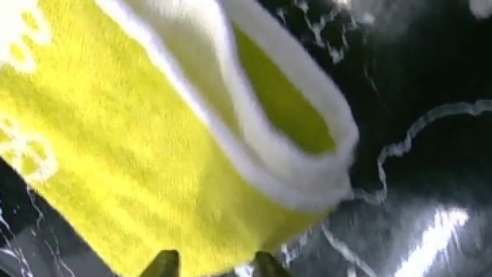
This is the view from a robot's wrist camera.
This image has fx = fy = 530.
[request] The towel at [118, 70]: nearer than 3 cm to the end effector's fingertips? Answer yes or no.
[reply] no
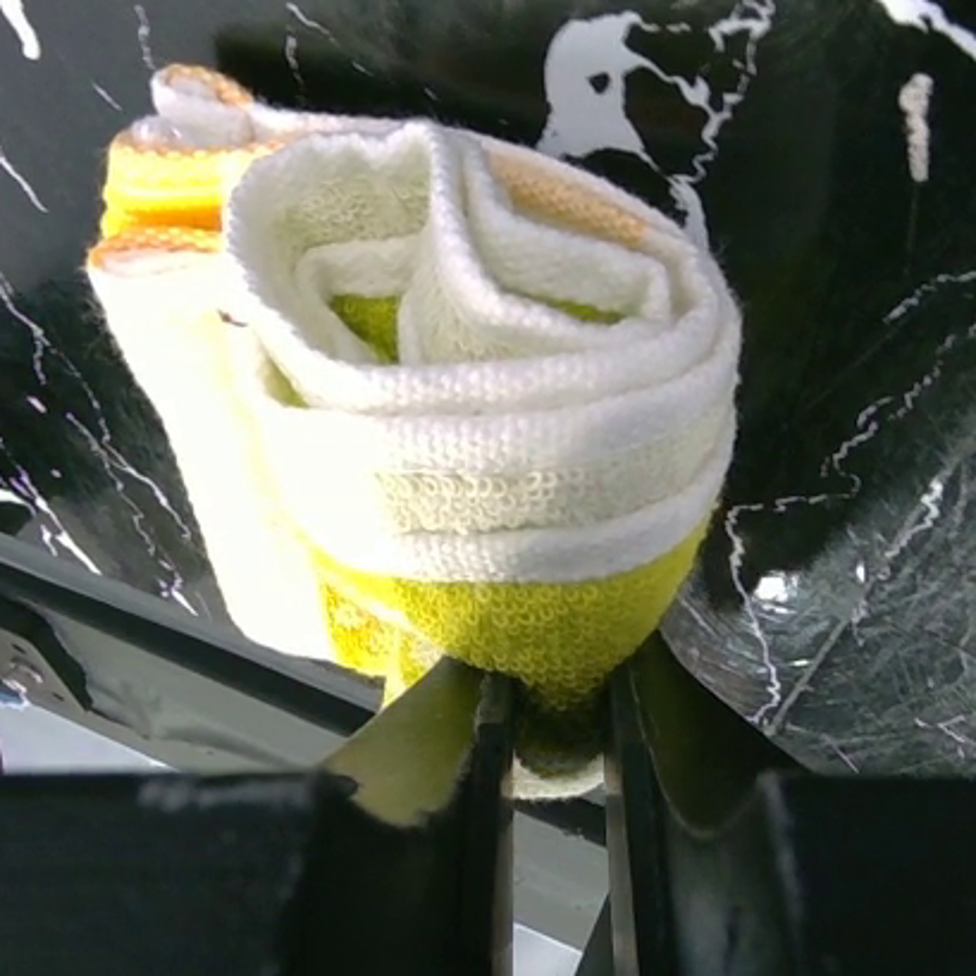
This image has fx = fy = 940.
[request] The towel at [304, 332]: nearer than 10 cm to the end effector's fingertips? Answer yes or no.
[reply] yes
